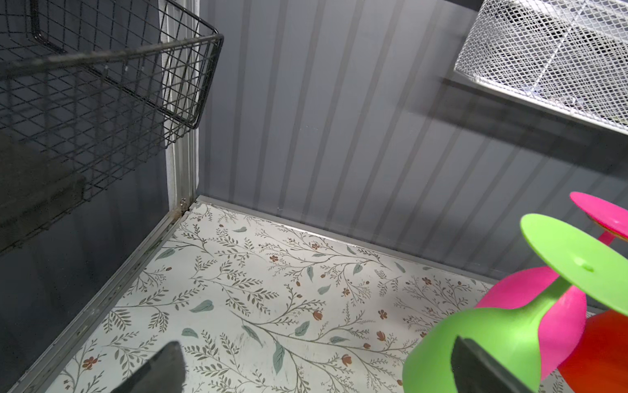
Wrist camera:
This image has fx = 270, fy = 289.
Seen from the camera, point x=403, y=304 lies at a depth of 0.50 meters.
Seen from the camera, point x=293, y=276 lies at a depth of 0.49 meters.
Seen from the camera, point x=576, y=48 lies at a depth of 0.30 meters.
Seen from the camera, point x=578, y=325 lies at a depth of 0.24 meters.
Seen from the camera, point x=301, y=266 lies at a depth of 0.51 meters.
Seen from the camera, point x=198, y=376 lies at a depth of 0.33 meters.
